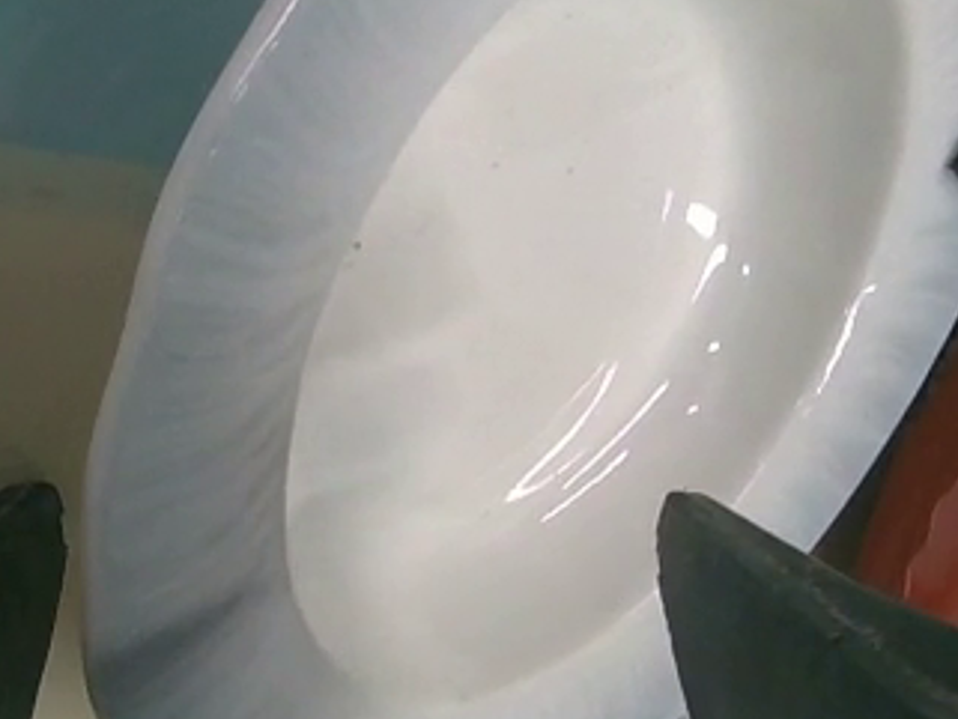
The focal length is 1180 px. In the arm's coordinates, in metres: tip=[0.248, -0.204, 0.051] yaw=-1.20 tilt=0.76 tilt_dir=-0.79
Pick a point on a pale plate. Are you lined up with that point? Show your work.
Pale plate: at (565, 216)
Where the gripper would land, going straight down: (287, 461)
Gap right in the image ≈ 0.056 m
Gap up in the image ≈ 0.018 m
Image right, in the arm's axes = (cos(yaw), sin(yaw)) = (cos(-1.20), sin(-1.20)) = (0.362, -0.932)
Image up, in the arm's axes = (-sin(yaw), cos(yaw)) = (0.932, 0.362)
Move = gap right × image right + gap up × image up = 0.056 × (0.362, -0.932) + 0.018 × (0.932, 0.362) = (0.037, -0.046) m
New position = tip + move = (0.248, -0.204) + (0.037, -0.046) = (0.285, -0.250) m
Length of the move = √(0.037² + (-0.046)²) = 0.059 m
Lined up (within 0.02 m)? 0.059 ≥ 0.02, so no
